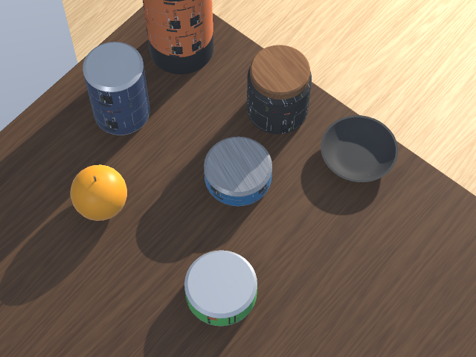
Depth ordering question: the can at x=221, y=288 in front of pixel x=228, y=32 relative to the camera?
yes

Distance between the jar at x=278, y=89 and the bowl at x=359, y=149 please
approx 145 mm

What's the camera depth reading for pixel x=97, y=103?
About 1203 mm from the camera.

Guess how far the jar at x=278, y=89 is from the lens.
1180 mm, roughly.

